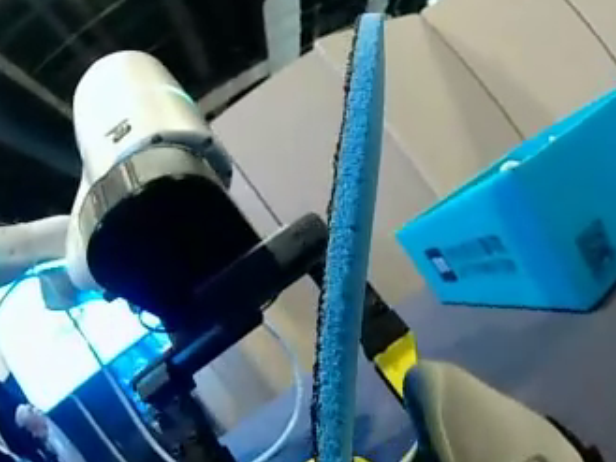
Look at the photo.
the surface at (560, 225) camera range: 277 mm
camera-to-surface at (197, 131) distance: 238 mm
the surface at (463, 208) depth: 384 mm
foreground pick, the surface at (603, 335) vs the surface at (570, 403): the surface at (570, 403)
depth of the surface at (379, 436): 335 mm
